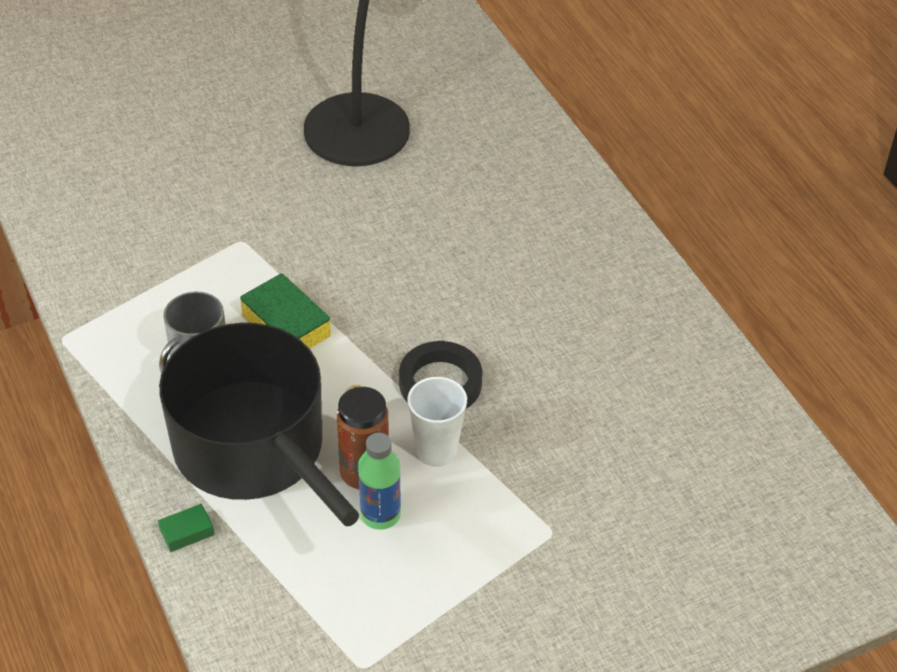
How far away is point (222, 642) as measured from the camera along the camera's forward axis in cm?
189.8

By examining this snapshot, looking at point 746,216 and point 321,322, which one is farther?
point 746,216

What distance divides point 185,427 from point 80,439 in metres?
1.037

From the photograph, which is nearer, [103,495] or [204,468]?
[204,468]

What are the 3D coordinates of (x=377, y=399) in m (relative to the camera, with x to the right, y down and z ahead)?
(-0.087, 0.076, 1.970)

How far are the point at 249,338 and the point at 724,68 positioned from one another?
2.080m

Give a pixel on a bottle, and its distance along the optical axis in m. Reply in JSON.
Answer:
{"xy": [379, 483], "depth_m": 1.939}

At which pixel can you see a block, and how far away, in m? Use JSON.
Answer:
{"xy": [186, 527], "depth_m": 1.980}

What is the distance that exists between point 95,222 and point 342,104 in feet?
1.412

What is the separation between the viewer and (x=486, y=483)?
2059mm

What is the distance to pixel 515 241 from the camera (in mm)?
2353

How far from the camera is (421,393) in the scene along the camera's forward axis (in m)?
2.046

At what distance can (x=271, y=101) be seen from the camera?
2554 mm

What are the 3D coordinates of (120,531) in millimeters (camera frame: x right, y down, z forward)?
(-594, 354, 2938)

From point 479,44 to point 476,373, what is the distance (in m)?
0.734

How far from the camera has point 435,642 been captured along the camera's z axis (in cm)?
190.3

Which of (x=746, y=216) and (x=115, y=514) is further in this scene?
(x=746, y=216)

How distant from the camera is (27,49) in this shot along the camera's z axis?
263.3cm

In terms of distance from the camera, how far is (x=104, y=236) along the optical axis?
234.6 cm
